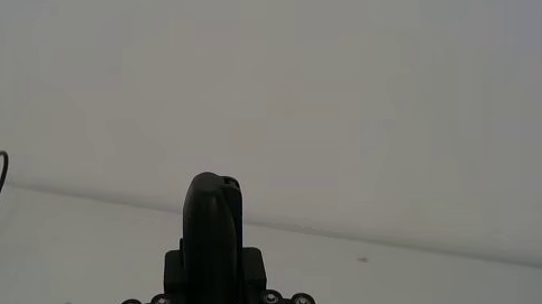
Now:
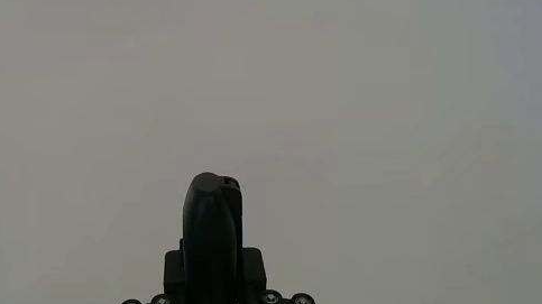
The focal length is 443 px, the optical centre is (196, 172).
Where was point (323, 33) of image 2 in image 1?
out of view
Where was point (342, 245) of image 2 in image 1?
[198, 2]
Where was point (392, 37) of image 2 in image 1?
out of view
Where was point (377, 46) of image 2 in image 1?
out of view
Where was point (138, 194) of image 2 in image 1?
out of view
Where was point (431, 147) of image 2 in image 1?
out of view
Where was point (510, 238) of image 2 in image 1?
out of view
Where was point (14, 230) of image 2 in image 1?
out of view
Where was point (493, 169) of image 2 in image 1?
out of view
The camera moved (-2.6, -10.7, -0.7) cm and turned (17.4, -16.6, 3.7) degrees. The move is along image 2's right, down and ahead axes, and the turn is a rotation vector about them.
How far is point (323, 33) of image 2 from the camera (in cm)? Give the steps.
In image 1: out of view, so can't triangulate
Estimated depth ≈ 40.7 cm
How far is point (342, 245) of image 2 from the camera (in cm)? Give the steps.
In image 1: (198, 2)
Lens distortion: small
With the camera's turn undone = (198, 2) rotated by (-17.4, 16.6, -3.7) degrees = (320, 137)
Disparity in y = 137 - 245 = -108 px
Pixels from centre = 137 - 172 = -35 px
Depth = (focal length * move down - pixels from centre * move ahead) / disparity = (443 * (-10.7) - (-35) * (-0.7)) / (-108) = (-4740.1 - 24.5) / (-108) = -4764.6 / (-108) = 44.1 cm
